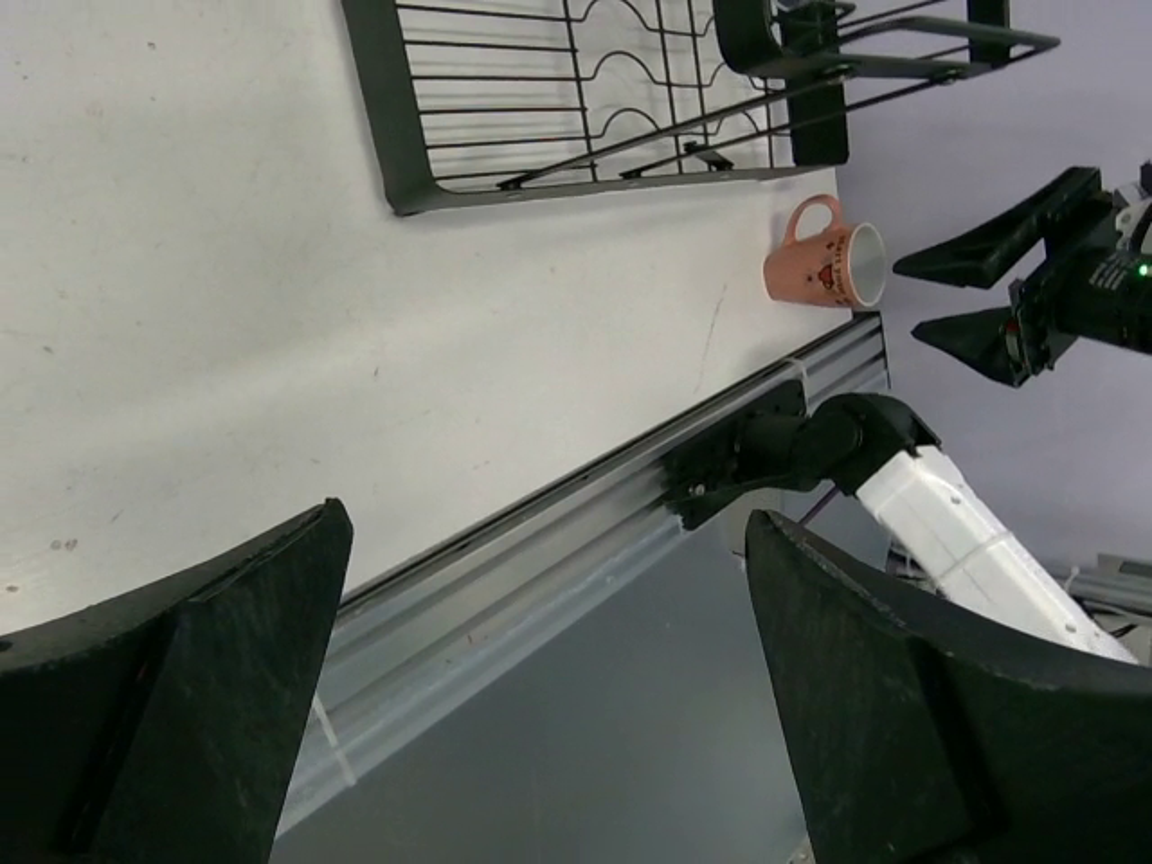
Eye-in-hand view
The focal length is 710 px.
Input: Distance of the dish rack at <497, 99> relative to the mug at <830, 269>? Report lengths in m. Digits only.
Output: 0.309
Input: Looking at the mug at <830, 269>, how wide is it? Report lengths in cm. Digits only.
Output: 8.6
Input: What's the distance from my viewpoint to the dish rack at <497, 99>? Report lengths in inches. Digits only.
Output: 16.6
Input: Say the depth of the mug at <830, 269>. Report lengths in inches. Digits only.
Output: 22.8
